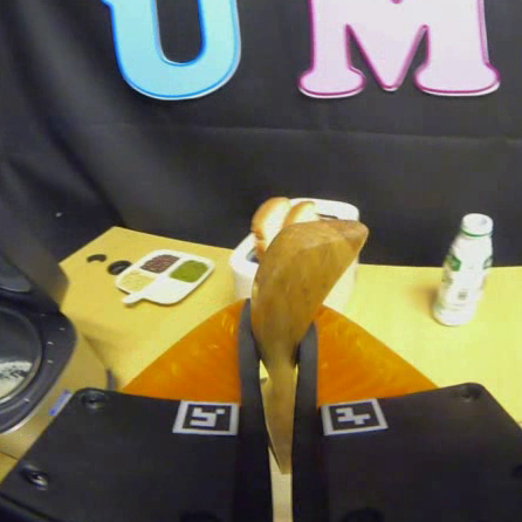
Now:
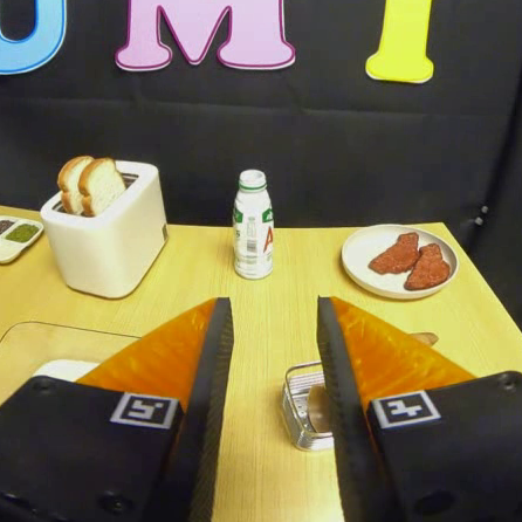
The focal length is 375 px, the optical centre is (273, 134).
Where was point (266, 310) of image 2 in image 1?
[466, 359]
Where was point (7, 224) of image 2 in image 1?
[171, 259]
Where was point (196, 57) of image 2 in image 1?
[391, 82]
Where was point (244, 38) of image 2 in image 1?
[443, 60]
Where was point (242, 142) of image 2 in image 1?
[442, 175]
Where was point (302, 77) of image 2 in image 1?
[503, 103]
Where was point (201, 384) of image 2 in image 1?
on the gripper
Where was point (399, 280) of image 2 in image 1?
out of view
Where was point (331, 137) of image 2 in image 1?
out of view
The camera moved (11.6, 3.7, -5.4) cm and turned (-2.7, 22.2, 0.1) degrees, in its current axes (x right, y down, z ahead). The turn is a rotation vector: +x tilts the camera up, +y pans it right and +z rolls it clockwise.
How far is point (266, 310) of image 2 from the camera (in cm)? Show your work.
Same point in image 1: (466, 359)
Lens distortion: too large to triangulate
Depth by eye ≈ 50.0 cm
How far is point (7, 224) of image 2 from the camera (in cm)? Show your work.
Same point in image 1: (171, 259)
Lens distortion: too large to triangulate
Depth by eye ≈ 60.8 cm
